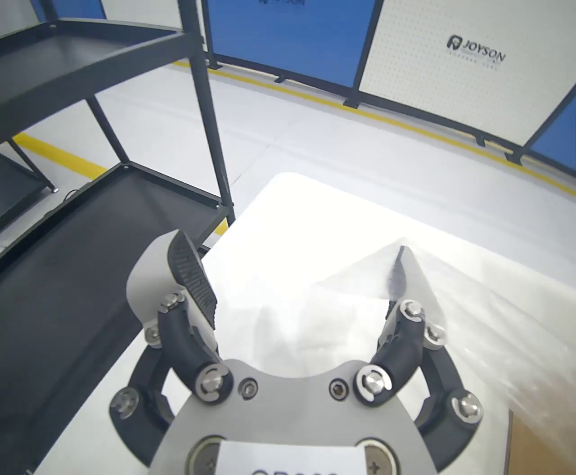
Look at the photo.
Input: Tell me the distance from the camera to the surface at [476, 148].
Output: The surface at [476, 148] sits about 1.74 metres away.
Input: Tell me the distance from the camera to the surface at [83, 135].
Output: The surface at [83, 135] sits about 1.22 metres away.
Input: Tell me the distance from the camera to the surface at [250, 253].
Output: The surface at [250, 253] sits about 0.25 metres away.
Input: Tell me the distance from the camera to the surface at [203, 159].
Output: The surface at [203, 159] sits about 1.26 metres away.
Input: Tell me the distance from the camera to the surface at [241, 30].
Output: The surface at [241, 30] sits about 1.81 metres away.
Input: Tell me the distance from the camera to the surface at [197, 445].
Output: The surface at [197, 445] sits about 0.05 metres away.
Input: Please determine how far apart the surface at [476, 148] and the surface at [241, 30] are.
Output: 2.30 metres or so.
